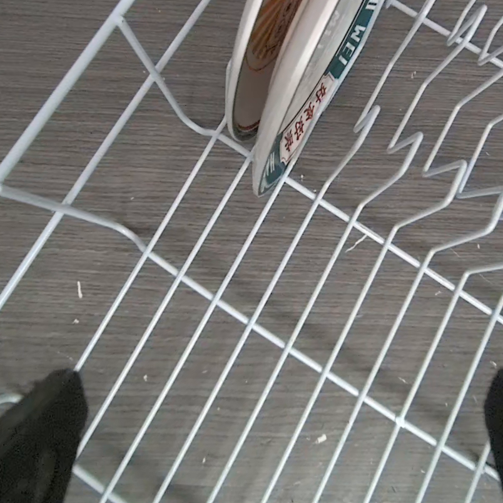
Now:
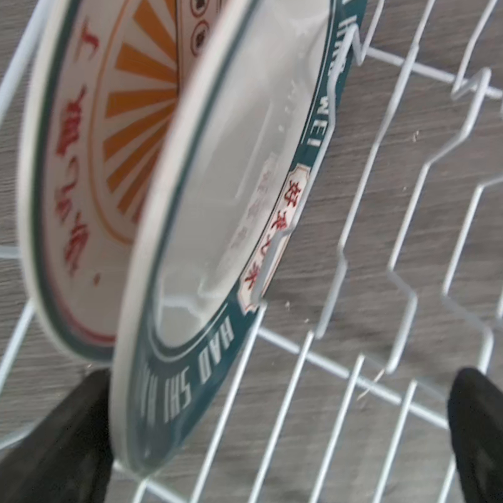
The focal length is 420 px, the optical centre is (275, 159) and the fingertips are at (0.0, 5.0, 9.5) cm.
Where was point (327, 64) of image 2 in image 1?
[367, 0]
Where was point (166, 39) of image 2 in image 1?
out of view
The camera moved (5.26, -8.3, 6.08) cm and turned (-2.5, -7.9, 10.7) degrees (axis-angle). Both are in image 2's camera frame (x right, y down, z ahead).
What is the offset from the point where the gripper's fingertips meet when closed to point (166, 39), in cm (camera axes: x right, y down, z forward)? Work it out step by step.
Same point in image 1: out of view, so can't triangulate
Estimated depth ≈ 10.2 cm
Right of the camera ≈ -2.7 cm
Down from the camera ≈ -2.7 cm
From the fingertips = (right, down, depth) - fingertips = (-2.7, -2.7, 10.2) - (0.0, 5.0, 9.5) = (-2.7, -7.7, 0.7) cm
Between the fingers? no
